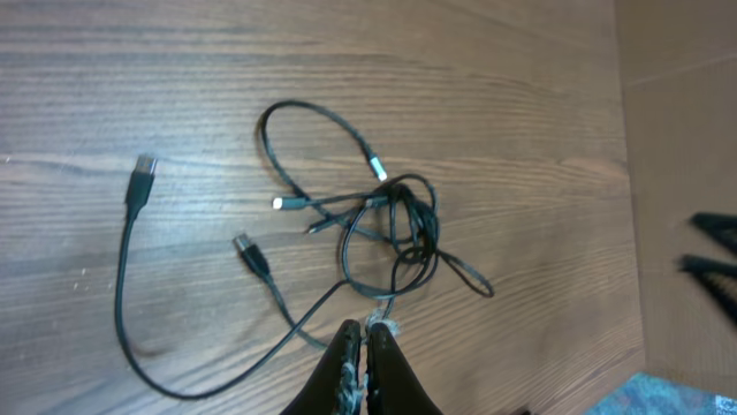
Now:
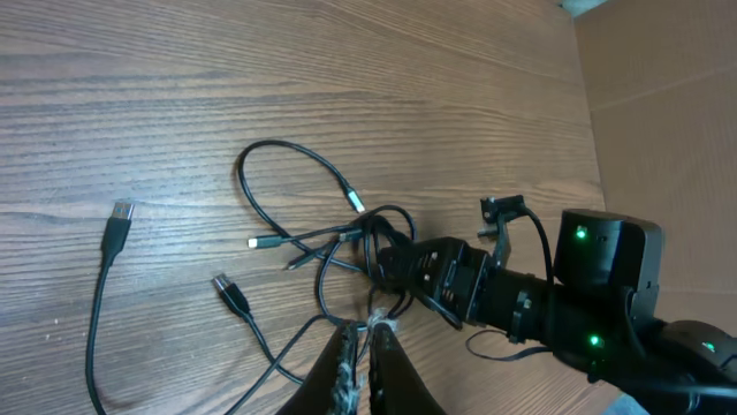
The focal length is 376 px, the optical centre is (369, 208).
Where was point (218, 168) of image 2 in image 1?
[240, 127]
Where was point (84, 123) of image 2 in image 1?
[108, 75]
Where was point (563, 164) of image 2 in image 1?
[590, 141]
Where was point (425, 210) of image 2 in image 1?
[447, 180]
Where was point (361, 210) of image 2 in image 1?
[383, 177]
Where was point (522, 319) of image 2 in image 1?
moved
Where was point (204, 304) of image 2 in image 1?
[225, 263]
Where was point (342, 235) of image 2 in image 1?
[368, 202]
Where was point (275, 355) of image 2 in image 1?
[295, 319]
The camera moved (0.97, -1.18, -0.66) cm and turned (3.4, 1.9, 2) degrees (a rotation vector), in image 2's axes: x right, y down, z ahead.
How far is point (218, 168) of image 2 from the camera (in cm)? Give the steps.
Match in image 1: (240, 127)
Lens distortion: small
With the camera's turn undone = (240, 127) rotated by (-3.4, -1.9, -2) degrees = (225, 154)
Shift in y = 154 - 168 = -14 px
Pixels from centre = 154 - 208 = -54 px
Depth = (focal length * move down - pixels from centre * move ahead) / shift = (376 * (-1.18) - (-54) * (-0.66)) / (-14) = (-443.68 - 35.64) / (-14) = -479.32 / (-14) = 34.2 cm
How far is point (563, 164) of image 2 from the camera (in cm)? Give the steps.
Match in image 1: (590, 141)
Lens distortion: small
With the camera's turn undone = (590, 141) rotated by (-3.4, -1.9, -2) degrees = (570, 158)
Shift in x = 570 - 563 = 7 px, too small to triangulate
Depth by eye ≈ 70.8 cm
